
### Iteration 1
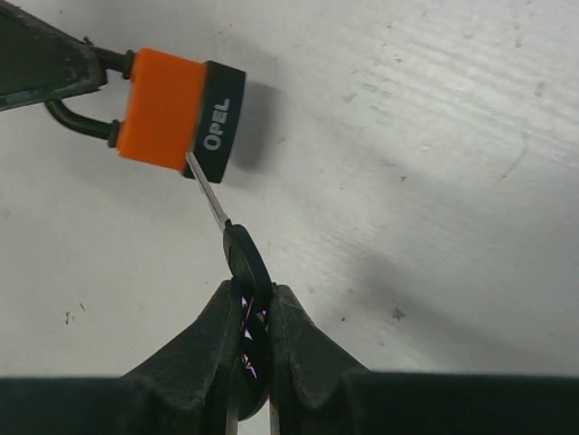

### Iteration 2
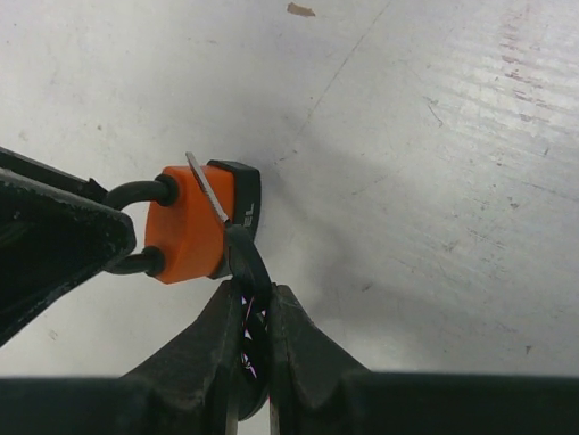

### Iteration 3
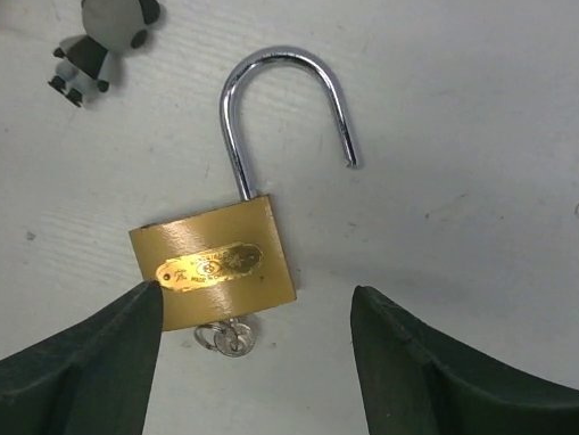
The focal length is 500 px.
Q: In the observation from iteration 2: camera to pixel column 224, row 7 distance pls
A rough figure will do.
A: 20 cm or so.
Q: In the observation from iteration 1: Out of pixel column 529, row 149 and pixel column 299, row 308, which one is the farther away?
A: Pixel column 529, row 149 is more distant.
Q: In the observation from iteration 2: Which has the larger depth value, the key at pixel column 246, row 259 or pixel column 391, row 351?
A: Pixel column 391, row 351 is farther.
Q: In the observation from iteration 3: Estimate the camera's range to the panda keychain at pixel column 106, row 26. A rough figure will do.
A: That's 21 cm.
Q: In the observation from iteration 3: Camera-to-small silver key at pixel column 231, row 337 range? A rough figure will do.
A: I'd say 24 cm.
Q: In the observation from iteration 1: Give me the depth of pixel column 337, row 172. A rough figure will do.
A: I'd say 20 cm.
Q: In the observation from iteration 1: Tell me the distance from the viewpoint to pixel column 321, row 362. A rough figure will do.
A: Looks like 9 cm.
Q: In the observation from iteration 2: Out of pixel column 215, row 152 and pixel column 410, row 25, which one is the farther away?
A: Pixel column 215, row 152 sits farther back.
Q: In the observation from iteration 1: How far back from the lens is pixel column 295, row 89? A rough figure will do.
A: It's 21 cm away.
